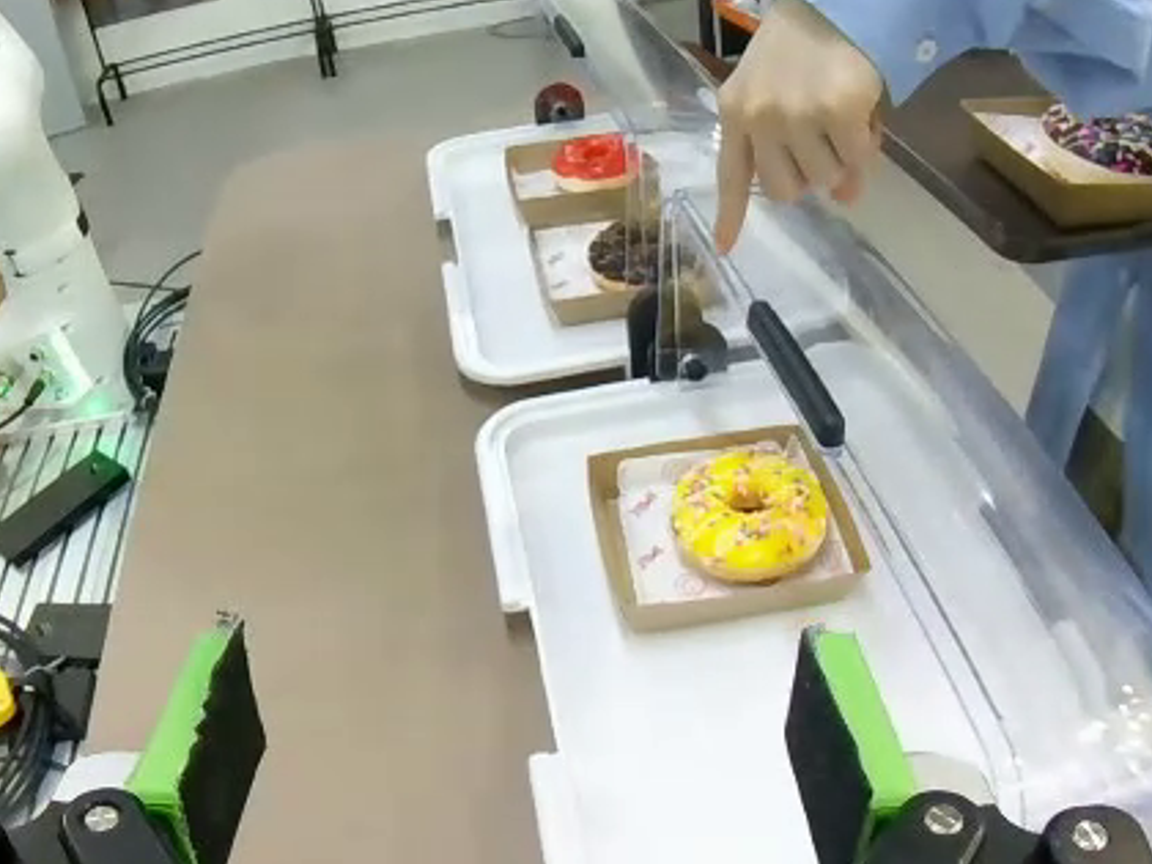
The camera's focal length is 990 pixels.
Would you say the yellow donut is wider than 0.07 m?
Yes
